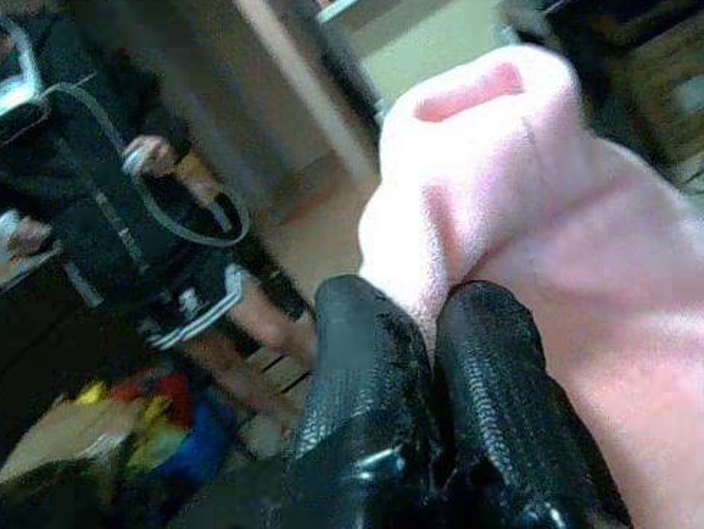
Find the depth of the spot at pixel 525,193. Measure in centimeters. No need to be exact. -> about 11 centimeters
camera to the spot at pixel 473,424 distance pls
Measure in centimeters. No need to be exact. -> about 6 centimeters
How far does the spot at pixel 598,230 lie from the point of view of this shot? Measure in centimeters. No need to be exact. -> about 11 centimeters
